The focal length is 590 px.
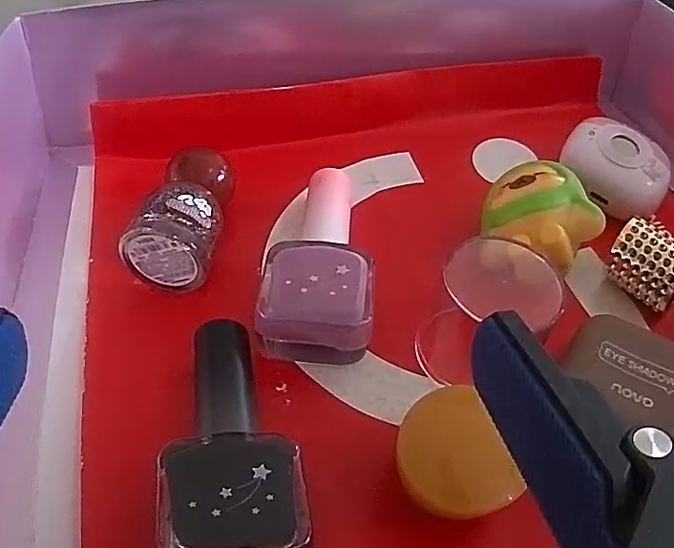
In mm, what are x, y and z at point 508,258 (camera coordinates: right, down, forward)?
(51, -3, 171)

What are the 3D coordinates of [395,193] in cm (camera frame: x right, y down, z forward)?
(2.4, -3.2, 23.7)

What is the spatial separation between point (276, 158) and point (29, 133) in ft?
0.342

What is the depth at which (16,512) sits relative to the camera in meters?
0.133

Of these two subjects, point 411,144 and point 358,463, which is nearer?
point 358,463

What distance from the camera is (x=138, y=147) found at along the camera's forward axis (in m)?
0.232

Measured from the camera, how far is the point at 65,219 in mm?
211

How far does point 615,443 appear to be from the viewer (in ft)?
0.258

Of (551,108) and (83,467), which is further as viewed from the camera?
(551,108)

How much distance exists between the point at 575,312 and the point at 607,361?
0.132 feet

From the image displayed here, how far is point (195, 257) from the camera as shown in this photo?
0.182m

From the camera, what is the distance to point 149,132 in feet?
0.752

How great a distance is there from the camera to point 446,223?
22.7cm

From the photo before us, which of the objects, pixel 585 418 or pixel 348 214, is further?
pixel 348 214

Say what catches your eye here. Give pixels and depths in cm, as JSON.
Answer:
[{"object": "black polish bottle", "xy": [234, 485], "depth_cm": 12.7}]

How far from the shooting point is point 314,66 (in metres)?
0.240

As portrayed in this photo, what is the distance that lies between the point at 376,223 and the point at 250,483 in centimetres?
12.2

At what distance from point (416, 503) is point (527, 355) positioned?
0.189 ft
